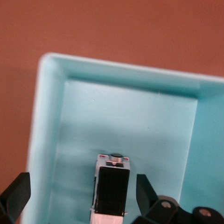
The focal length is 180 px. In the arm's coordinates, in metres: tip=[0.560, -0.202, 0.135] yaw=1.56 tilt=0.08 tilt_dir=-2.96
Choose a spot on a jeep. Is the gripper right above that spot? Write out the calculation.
Jeep: at (112, 189)
Spot straight below the gripper: (90, 145)
Error right in the picture: about 0.033 m
Error up in the picture: about -0.053 m
Picture right, in the arm's axes = (cos(yaw), sin(yaw)) = (cos(1.56), sin(1.56)) = (0.011, 1.000)
Picture up, in the arm's axes = (-sin(yaw), cos(yaw)) = (-1.000, 0.011)
Move = error right * picture right + error up * picture up = 0.033 * (0.011, 1.000) + (-0.053) * (-1.000, 0.011) = (0.053, 0.032) m
New position = tip + move = (0.560, -0.202) + (0.053, 0.032) = (0.613, -0.170) m
Distance to move = sqrt(0.053^2 + 0.032^2) = 0.062 m
Lined up (within 0.02 m)? 0.062 >= 0.02, so no
